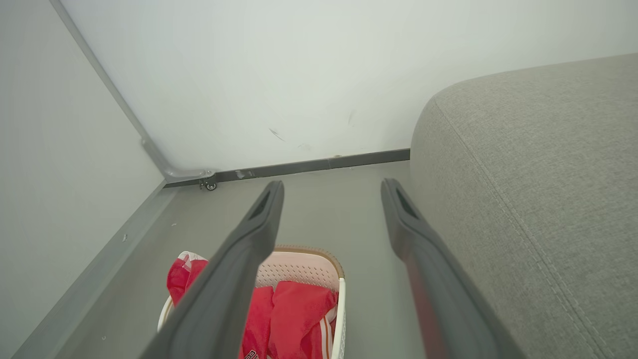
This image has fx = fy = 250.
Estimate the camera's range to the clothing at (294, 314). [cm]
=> 43.0
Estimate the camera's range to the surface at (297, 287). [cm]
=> 48.5
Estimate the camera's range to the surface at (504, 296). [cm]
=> 22.0
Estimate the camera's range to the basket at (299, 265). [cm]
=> 52.8
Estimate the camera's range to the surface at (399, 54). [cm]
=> 65.0
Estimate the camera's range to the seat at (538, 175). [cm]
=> 24.0
